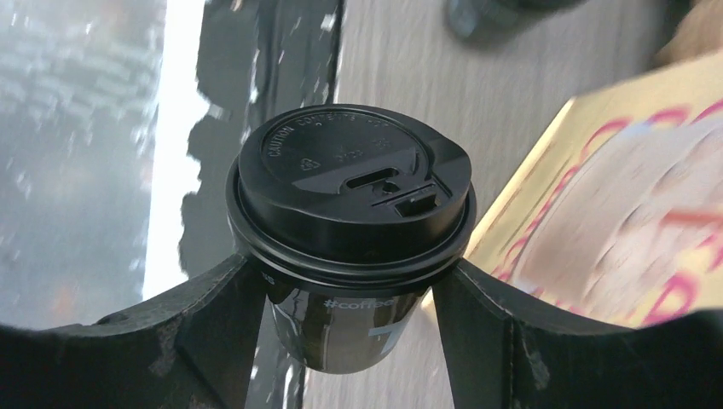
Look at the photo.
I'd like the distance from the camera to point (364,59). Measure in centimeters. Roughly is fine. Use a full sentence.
Judging by eye, point (364,59) is 29 cm from the camera.
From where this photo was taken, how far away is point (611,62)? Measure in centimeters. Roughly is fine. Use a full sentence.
Point (611,62) lies at roughly 30 cm from the camera.
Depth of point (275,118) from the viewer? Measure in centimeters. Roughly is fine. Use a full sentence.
Point (275,118) is at a depth of 14 cm.
